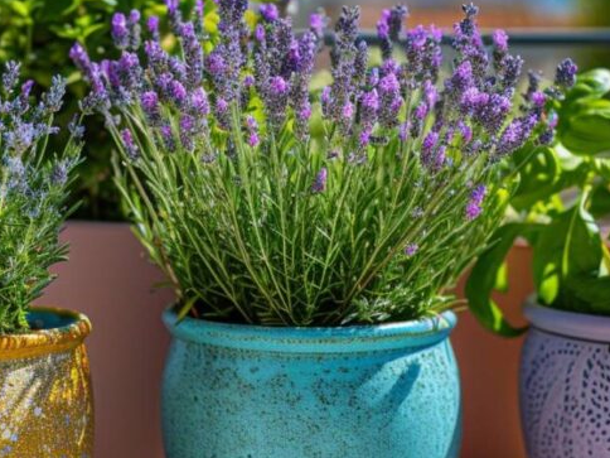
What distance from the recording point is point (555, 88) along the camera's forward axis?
87.9 inches

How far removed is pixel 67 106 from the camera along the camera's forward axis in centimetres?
252

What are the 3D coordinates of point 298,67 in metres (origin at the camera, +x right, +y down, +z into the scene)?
(-0.01, -0.22, 2.04)

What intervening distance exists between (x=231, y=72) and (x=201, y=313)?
0.40m

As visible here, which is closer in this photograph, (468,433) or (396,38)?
(396,38)

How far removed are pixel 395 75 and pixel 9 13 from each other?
806mm

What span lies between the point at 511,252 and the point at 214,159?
80 cm

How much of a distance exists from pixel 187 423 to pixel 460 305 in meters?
0.67

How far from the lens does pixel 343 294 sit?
83.5 inches

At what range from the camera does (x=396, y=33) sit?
2.25 m

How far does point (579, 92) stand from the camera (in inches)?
95.9

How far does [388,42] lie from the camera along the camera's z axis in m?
2.22

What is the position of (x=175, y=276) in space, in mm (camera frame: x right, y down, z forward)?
(-189, 70, 2208)

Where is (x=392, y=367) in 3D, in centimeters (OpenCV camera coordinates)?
(12, 19, 212)

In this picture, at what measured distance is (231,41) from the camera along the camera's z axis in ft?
6.58

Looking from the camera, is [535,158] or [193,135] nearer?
[193,135]

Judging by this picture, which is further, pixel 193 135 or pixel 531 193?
pixel 531 193

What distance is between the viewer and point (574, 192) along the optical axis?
3996 millimetres

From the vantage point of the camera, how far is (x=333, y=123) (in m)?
2.08

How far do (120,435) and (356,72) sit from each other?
0.78 meters

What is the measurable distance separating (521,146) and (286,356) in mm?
474
